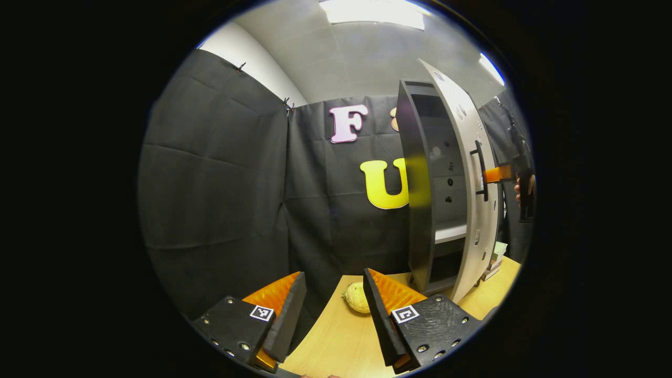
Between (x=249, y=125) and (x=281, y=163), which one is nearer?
(x=249, y=125)

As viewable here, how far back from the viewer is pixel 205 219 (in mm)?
626

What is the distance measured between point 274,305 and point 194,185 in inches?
32.77

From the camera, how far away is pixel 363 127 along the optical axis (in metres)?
1.14

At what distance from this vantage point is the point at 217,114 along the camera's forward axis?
0.72 meters

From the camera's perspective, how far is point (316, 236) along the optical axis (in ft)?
3.52

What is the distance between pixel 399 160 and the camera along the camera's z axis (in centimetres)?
100.3

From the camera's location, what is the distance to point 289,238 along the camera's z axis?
1125mm

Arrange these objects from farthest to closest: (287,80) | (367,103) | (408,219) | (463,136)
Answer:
(287,80)
(367,103)
(408,219)
(463,136)

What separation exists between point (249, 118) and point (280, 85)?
5.335 feet

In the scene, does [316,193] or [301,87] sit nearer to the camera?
[316,193]

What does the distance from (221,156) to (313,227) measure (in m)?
0.78

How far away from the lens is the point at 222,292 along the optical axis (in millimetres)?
563

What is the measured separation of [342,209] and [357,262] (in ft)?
1.36

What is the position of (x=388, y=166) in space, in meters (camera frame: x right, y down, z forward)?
(0.347, -0.178, 1.018)

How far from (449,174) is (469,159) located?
0.53 metres

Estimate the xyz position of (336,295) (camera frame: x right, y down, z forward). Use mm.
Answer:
(11, 635, 727)

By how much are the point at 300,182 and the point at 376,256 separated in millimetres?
779

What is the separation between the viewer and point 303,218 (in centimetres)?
111.8

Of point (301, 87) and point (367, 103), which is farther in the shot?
point (301, 87)

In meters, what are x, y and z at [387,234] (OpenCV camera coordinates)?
(0.324, 0.303, 0.951)

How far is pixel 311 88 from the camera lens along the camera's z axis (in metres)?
2.70

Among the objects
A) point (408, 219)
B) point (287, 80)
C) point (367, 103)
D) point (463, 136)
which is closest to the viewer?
point (463, 136)
